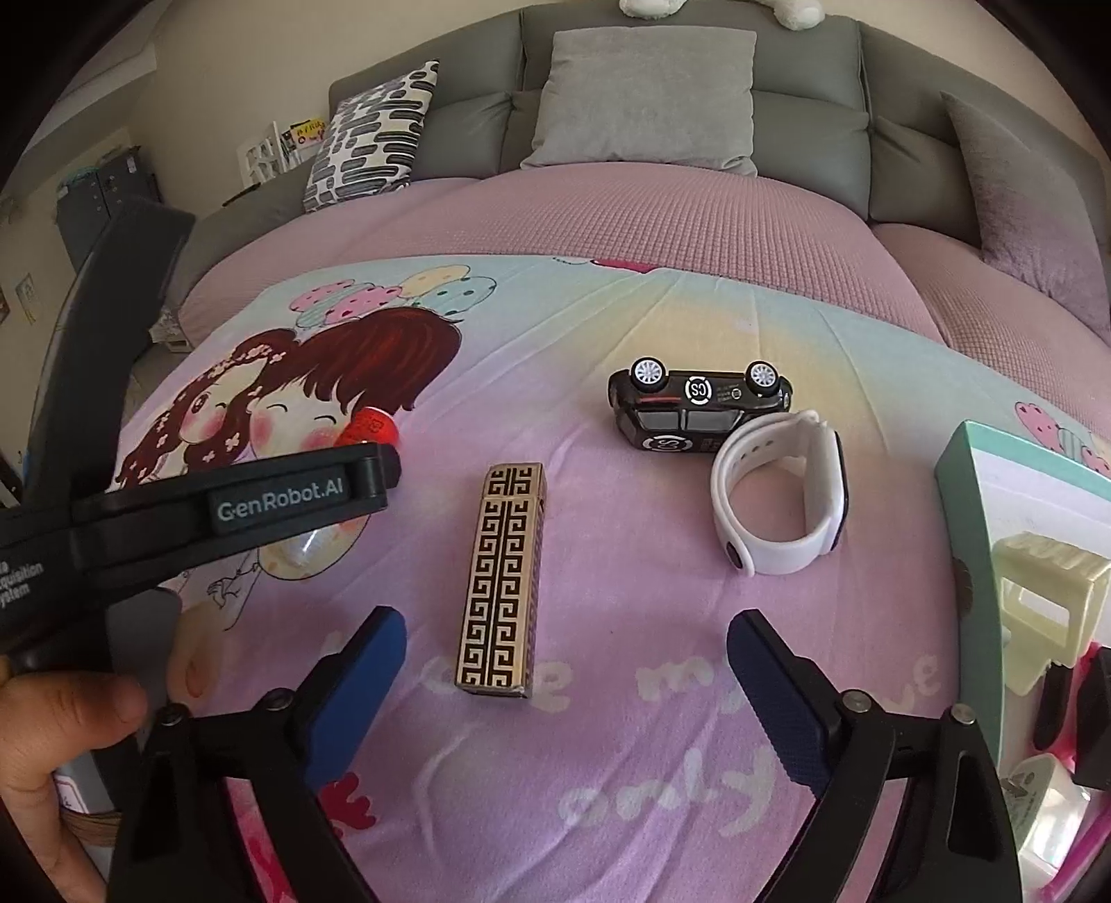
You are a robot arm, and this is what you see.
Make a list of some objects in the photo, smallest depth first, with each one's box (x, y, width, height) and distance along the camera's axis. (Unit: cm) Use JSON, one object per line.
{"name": "gold patterned rectangular box", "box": [455, 463, 91, 234], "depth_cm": 11.6}
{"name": "white smartwatch", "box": [711, 411, 138, 165], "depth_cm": 14.5}
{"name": "black toy car", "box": [608, 357, 184, 96], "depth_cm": 14.9}

